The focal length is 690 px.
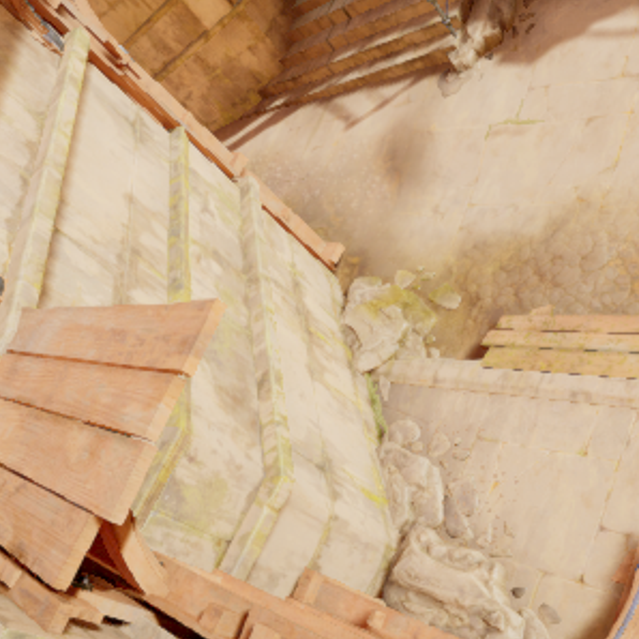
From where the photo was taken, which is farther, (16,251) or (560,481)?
(560,481)

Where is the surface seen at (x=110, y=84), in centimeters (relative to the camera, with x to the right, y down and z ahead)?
(-202, -219, 716)

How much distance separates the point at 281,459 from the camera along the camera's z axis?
203 inches

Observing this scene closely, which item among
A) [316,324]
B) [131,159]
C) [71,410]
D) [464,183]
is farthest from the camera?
[464,183]

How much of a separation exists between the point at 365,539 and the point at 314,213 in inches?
212

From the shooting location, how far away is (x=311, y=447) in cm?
600

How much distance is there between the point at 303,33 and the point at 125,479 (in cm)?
1084

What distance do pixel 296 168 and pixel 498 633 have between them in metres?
7.74

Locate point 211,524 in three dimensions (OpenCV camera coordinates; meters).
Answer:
(-0.79, 1.52, 4.86)

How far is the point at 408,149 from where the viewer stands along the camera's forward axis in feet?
31.5

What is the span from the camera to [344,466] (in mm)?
6278

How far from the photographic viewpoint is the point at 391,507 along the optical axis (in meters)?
6.50

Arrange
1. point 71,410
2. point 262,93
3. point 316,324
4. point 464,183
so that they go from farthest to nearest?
1. point 262,93
2. point 464,183
3. point 316,324
4. point 71,410

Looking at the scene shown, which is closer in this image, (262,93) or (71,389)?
(71,389)

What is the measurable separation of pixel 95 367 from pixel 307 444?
327 cm

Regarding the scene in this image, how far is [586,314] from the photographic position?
6821 mm

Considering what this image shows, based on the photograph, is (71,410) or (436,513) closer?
(71,410)

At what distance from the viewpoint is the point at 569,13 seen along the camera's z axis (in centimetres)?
888

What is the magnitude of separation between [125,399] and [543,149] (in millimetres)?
7025

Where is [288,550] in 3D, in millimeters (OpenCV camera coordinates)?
(-251, 1891, 5338)

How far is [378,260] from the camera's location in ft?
29.3

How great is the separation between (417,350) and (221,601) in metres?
5.40

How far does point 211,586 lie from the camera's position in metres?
2.74
